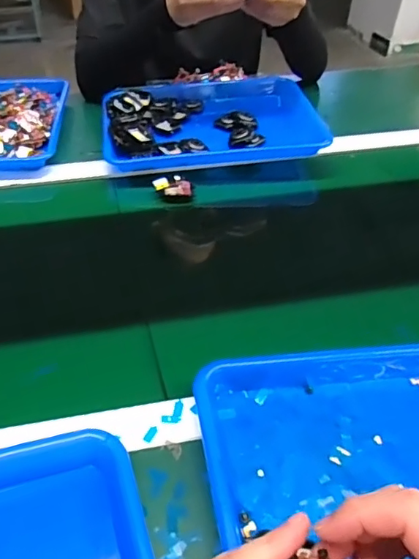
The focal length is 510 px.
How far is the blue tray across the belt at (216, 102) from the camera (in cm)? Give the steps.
Endpoints: (101, 140), (327, 124)
Real span ≈ 36.5 cm
Apparent span = sqrt((327 - 101)^2 + (140 - 124)^2) = 227 px
Depth = focal length * real span / apparent span = 510 * 36.5 / 227 = 82.0 cm
